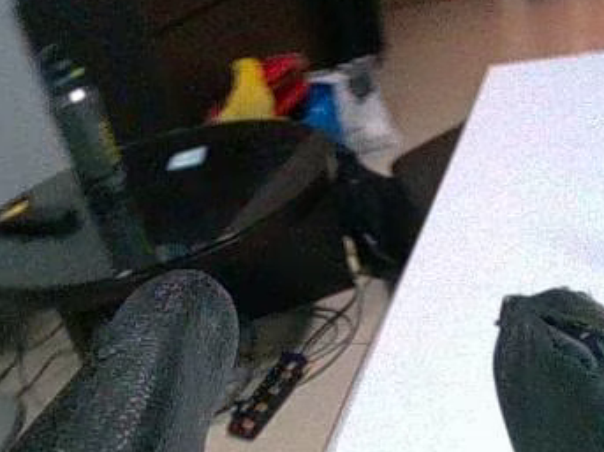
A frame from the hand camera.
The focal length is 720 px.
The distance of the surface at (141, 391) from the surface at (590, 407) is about 4.4 centimeters.
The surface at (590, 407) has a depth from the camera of 7.1 centimeters.
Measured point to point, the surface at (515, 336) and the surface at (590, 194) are 40.1 centimeters apart.
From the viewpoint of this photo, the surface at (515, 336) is 9.4 centimeters away.
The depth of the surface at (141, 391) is 6.9 centimeters.
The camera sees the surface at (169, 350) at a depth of 7.4 centimeters.
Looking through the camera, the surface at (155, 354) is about 7.3 centimeters away.
